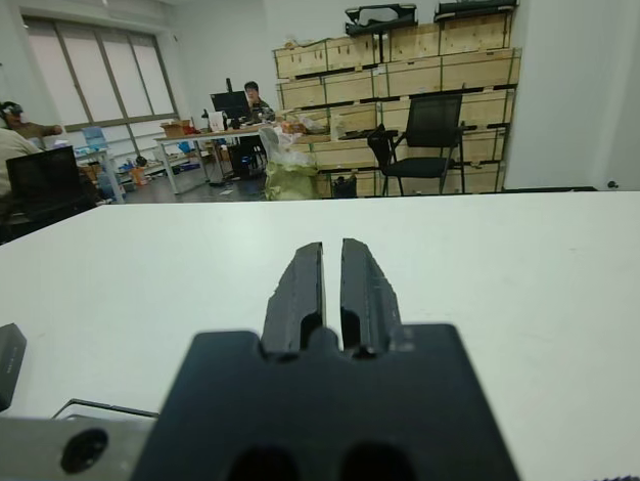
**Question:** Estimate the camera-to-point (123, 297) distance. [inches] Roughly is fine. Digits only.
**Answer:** 15

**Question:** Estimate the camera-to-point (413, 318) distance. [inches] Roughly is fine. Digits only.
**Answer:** 11

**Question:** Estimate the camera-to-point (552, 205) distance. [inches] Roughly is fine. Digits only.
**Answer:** 19

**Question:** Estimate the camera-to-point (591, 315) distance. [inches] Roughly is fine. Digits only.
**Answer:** 10

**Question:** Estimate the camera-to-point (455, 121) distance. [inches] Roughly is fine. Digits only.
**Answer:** 87

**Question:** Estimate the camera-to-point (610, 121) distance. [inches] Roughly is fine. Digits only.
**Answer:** 78

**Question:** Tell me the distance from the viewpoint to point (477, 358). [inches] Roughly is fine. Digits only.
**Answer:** 9

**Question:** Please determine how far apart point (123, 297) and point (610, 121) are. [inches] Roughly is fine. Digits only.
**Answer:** 113

